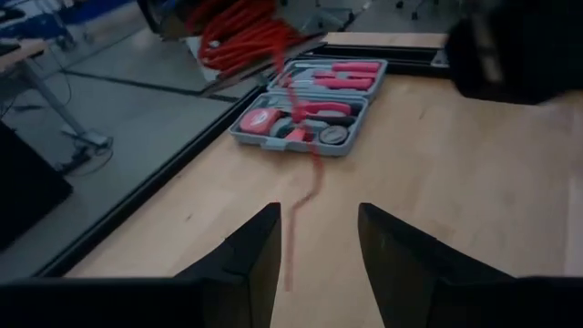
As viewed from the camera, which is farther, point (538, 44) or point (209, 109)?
point (209, 109)

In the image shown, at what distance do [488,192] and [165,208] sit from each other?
41.0cm

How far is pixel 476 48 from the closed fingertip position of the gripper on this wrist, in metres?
0.111

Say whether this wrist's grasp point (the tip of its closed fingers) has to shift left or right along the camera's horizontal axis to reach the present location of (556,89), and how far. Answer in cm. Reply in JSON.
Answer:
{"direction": "right", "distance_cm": 8.9}

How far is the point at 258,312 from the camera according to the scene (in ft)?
0.227

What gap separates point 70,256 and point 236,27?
0.400 metres

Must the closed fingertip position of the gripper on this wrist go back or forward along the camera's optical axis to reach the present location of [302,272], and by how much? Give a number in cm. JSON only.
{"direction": "forward", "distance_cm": 19.3}

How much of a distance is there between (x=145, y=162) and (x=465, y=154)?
2008 mm

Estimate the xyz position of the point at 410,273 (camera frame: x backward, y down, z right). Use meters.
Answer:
(-0.068, 0.025, 0.027)

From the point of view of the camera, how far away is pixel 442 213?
31.6 centimetres

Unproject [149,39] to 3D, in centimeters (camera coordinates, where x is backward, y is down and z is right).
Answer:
(-421.6, -182.9, -206.9)

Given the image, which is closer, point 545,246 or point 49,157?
point 545,246

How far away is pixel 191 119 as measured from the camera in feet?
7.453

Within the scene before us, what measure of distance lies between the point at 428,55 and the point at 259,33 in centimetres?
51.5

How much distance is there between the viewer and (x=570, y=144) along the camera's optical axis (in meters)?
0.345

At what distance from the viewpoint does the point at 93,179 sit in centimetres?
196.6

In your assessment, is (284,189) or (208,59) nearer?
(208,59)

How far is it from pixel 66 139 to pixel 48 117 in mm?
749

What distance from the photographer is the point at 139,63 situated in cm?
358.0

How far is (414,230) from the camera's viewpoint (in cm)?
8.2

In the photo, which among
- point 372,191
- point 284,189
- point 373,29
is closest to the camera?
point 372,191

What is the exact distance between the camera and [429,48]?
0.554m

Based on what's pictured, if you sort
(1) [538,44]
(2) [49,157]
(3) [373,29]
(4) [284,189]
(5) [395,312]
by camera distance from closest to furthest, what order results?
(5) [395,312]
(1) [538,44]
(4) [284,189]
(2) [49,157]
(3) [373,29]

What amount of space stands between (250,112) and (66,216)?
1.811 m

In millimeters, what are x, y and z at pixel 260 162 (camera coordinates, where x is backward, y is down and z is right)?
(-446, -6, -50)

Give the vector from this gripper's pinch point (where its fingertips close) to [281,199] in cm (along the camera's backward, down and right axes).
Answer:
(-27.2, 2.4, -2.6)

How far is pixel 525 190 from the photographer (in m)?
0.313
